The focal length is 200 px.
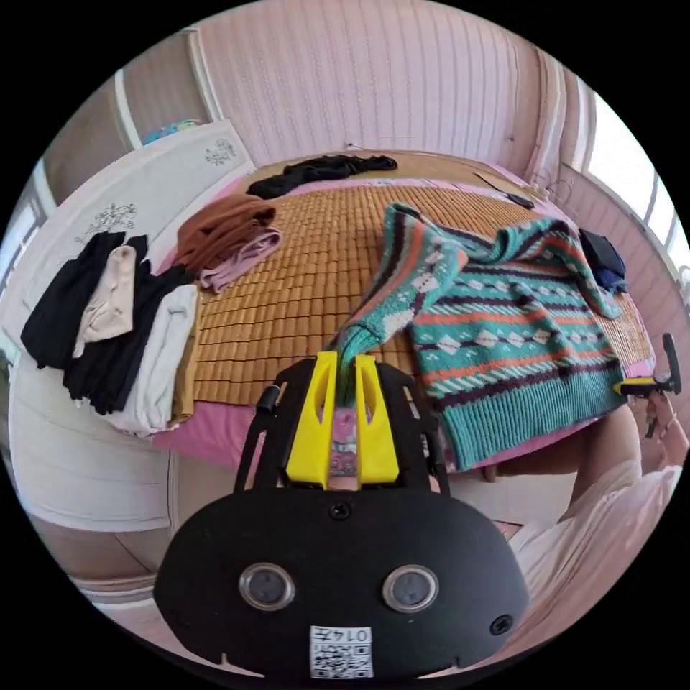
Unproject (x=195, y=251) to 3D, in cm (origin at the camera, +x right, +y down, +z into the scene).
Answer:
(-30.9, -20.5, 31.3)

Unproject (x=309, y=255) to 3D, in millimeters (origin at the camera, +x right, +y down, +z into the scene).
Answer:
(-80, -206, 401)

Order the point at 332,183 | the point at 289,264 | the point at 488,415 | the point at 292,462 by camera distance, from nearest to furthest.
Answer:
the point at 292,462 < the point at 488,415 < the point at 289,264 < the point at 332,183

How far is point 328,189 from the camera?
62.0 cm

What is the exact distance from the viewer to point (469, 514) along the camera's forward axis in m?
0.041

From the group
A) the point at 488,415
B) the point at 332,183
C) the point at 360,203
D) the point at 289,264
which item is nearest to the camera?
the point at 488,415

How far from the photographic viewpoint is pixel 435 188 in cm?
57.1

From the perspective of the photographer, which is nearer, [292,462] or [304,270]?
[292,462]

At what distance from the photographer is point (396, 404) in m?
0.087

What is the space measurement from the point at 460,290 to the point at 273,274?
35.7 centimetres

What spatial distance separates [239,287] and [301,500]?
0.439 m

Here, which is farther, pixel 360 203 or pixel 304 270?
pixel 360 203

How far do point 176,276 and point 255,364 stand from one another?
0.233 meters

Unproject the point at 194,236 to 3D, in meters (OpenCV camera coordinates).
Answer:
(-0.310, -0.234, 0.302)

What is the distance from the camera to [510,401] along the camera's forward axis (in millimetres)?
207

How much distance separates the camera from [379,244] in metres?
0.396

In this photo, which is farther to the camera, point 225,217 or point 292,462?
point 225,217

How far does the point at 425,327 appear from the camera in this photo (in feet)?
0.893

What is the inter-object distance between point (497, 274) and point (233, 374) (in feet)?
1.631

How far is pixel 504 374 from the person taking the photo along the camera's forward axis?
0.723ft

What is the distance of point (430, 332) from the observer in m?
0.268

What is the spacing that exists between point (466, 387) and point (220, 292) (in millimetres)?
487

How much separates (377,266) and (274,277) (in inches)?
8.20
